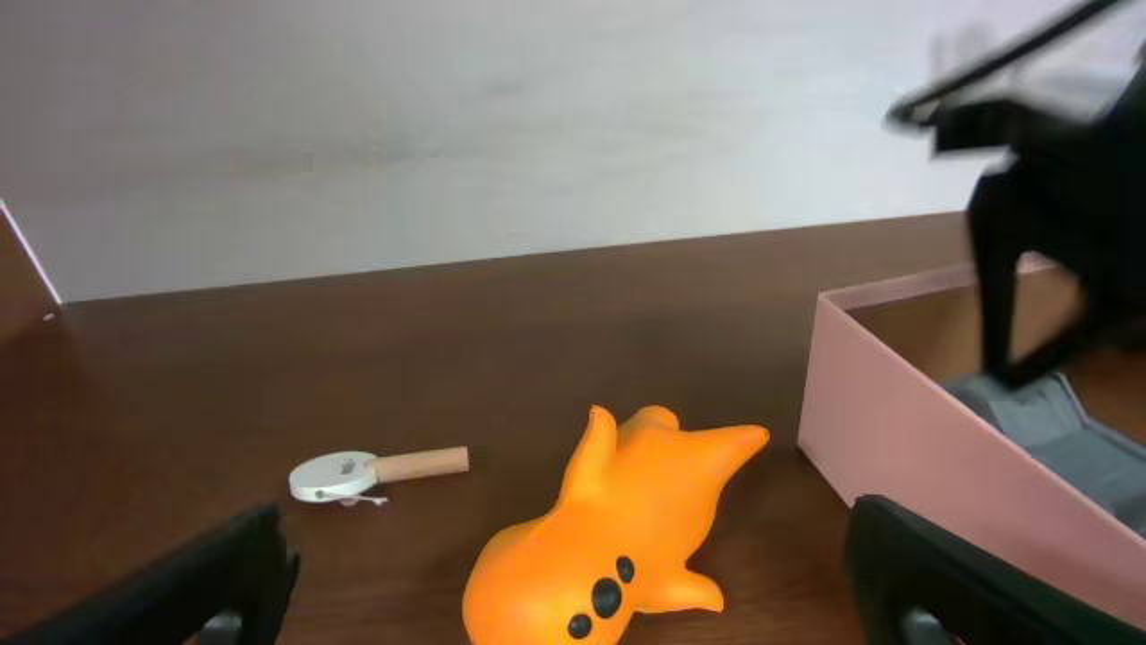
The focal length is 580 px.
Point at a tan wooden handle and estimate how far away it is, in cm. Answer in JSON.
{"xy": [436, 463], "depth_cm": 34.1}
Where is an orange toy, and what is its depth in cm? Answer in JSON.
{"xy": [579, 567], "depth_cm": 21.4}
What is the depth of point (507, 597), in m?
0.209
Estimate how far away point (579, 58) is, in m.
0.531
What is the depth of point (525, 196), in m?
0.591
